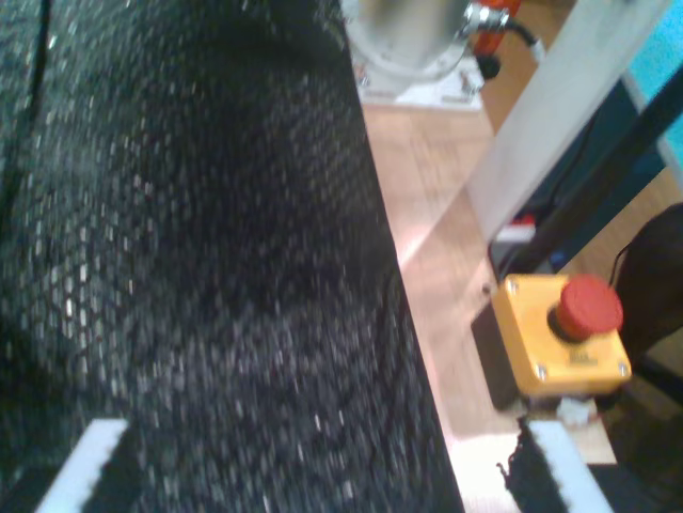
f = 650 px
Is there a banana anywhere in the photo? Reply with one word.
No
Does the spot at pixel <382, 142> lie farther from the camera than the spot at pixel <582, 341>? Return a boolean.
True
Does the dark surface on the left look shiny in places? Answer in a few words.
Yes, it has shiny spots.
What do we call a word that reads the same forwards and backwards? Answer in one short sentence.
It is called a palindrome.
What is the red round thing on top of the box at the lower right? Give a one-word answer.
Button
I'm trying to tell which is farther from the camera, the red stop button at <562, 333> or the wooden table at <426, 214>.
wooden table
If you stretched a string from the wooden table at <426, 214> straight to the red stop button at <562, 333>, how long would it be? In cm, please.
17.0
